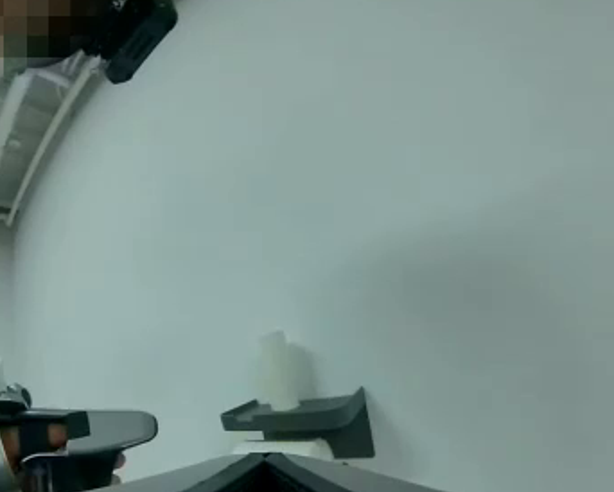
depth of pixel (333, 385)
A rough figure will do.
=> About 32 centimeters
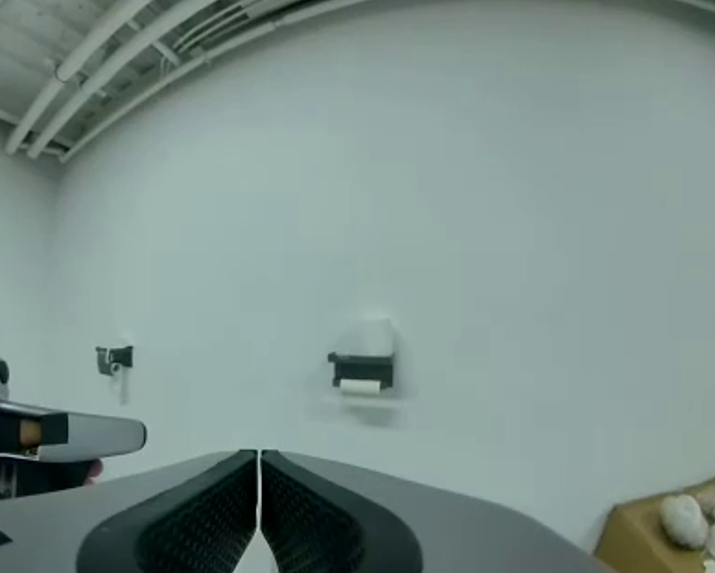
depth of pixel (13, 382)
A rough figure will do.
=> About 82 centimeters
